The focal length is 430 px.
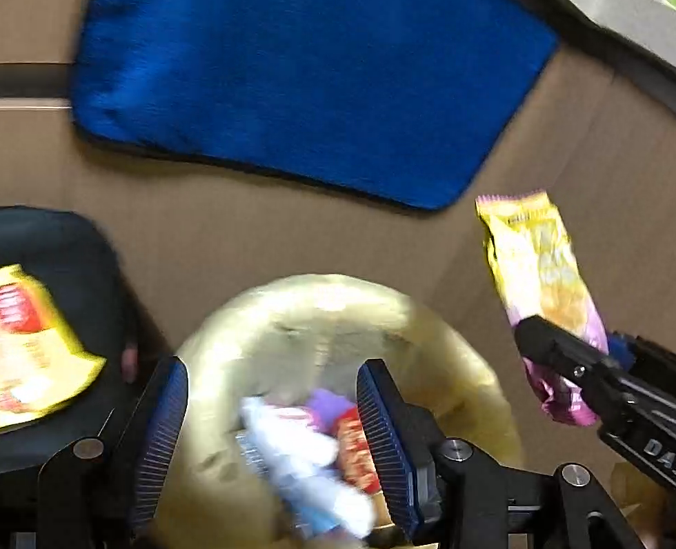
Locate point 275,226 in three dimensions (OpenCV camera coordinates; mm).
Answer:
(-51, -39, 343)

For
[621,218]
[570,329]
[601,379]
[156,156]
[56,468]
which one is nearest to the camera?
[56,468]

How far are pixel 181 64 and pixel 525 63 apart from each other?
28.5cm

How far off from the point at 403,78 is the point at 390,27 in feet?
0.137

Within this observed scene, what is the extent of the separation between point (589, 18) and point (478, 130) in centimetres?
16.1

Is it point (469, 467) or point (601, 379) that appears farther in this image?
point (601, 379)

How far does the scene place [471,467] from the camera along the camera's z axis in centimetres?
7.3

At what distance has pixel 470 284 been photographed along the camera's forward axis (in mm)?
476

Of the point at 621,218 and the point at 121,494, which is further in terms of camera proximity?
the point at 621,218

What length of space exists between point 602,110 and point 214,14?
337 millimetres

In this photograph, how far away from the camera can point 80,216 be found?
0.256 metres

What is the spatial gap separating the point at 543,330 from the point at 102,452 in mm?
176

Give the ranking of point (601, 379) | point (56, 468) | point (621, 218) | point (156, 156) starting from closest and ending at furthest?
point (56, 468)
point (601, 379)
point (156, 156)
point (621, 218)

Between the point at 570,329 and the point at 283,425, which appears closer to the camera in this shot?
the point at 570,329

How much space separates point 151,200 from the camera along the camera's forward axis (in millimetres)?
277

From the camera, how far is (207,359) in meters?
0.226

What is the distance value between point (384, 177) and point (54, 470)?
1.058ft

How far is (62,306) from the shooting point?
0.208 m

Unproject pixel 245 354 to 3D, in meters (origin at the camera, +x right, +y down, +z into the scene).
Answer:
(-0.053, 0.047, 0.241)

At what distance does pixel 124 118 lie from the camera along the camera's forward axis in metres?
0.219

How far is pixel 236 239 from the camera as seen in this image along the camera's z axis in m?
0.335

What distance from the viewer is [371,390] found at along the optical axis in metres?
0.106

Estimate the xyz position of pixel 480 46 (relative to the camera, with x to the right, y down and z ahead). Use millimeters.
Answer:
(118, -174, 286)
